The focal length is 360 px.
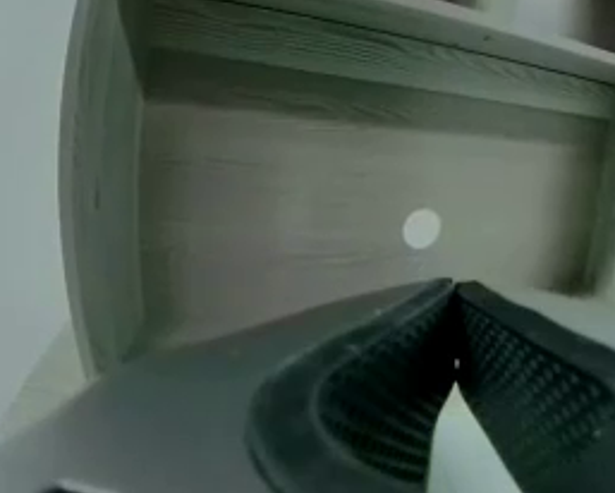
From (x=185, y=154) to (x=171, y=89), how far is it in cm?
6.4

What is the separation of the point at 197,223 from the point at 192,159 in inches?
2.64

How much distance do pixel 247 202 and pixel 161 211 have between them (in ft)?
0.29

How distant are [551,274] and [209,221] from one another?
1.575ft

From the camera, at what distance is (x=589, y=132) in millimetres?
401

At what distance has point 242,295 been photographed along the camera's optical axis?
1.453 feet

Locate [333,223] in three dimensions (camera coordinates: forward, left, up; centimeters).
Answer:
(41.8, -2.8, 2.5)

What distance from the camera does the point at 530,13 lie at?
0.33 metres

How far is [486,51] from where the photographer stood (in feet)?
1.03

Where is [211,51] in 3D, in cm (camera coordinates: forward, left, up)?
(33.1, 10.3, 17.6)

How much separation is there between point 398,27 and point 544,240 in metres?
0.38

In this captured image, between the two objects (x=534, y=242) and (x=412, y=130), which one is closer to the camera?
(x=412, y=130)

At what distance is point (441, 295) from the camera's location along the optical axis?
0.10 metres

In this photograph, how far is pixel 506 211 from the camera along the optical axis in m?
0.44

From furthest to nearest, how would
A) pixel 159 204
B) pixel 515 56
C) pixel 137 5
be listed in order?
pixel 159 204 > pixel 515 56 > pixel 137 5

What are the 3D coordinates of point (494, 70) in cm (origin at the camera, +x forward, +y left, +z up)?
(34.3, -20.8, 19.7)

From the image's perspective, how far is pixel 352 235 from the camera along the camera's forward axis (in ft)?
1.40

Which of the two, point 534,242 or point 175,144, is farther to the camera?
point 534,242

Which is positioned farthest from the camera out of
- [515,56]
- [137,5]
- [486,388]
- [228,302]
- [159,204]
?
[228,302]

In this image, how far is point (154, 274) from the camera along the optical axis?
425 millimetres

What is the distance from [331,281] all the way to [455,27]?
0.31m

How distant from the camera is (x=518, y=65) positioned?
0.34m

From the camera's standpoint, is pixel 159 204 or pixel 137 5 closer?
pixel 137 5
